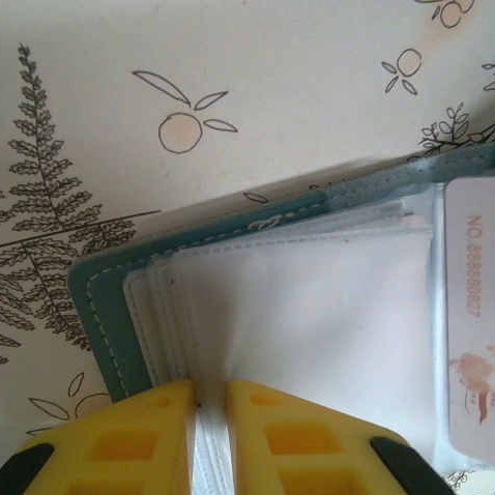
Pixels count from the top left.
Along where the gripper points, the separation between its tips and the pale credit card near [488, 209] is 11 mm.
The planar move that aligns the end effector with the pale credit card near [488, 209] is 59 mm right and 42 mm up.
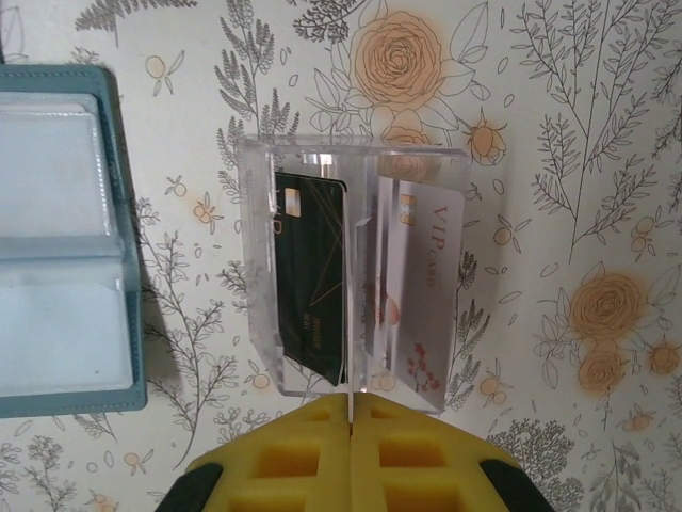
Along where the gripper points, the separation between its tips and the dark card near [309, 221] is 84 mm.
The planar move that aligns the end effector with the dark card near [309, 221] is 14 mm left and 15 mm up.
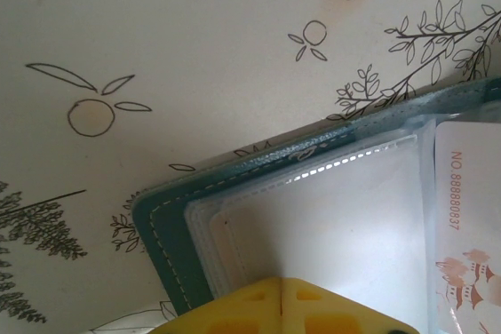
Along where the gripper points, the separation between its tips and the pale pinkish-white credit card near [495, 169] is 8 mm.
The planar move that aligns the end effector with the pale pinkish-white credit card near [495, 169] is 54 mm right and 34 mm up.
